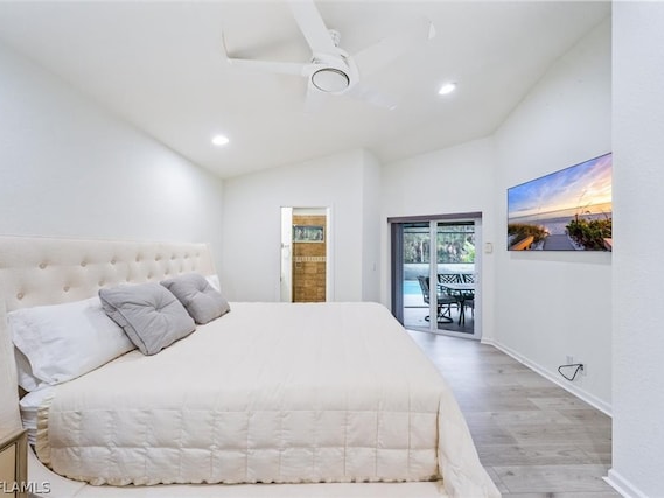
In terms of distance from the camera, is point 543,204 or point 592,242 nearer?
point 592,242

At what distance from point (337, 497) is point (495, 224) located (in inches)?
138

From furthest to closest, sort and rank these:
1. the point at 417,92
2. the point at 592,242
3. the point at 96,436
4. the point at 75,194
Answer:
the point at 417,92
the point at 592,242
the point at 75,194
the point at 96,436

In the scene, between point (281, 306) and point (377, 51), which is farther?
point (281, 306)

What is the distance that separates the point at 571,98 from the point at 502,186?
1.15 metres

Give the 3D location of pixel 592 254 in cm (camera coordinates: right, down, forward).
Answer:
(211, 5, 222)

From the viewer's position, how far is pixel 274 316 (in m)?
2.46

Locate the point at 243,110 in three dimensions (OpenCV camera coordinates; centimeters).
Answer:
(-73, -115, 238)

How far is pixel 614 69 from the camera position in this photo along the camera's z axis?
145 centimetres

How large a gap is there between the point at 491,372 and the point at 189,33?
3.57m

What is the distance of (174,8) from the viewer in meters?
1.40

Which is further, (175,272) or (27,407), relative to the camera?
(175,272)

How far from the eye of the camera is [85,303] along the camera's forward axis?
1605 mm

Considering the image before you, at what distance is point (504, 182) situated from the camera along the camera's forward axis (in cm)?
338

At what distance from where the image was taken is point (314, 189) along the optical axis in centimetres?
400

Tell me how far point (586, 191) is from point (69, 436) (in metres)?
3.53

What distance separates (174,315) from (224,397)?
869 mm

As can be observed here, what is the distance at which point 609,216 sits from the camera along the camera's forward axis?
2.02 metres

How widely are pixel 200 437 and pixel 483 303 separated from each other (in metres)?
3.67

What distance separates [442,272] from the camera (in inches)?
167

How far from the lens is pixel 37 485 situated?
3.79 feet

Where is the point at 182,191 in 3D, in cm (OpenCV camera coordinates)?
(-156, -60, 302)

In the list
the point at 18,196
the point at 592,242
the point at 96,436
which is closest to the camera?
the point at 96,436
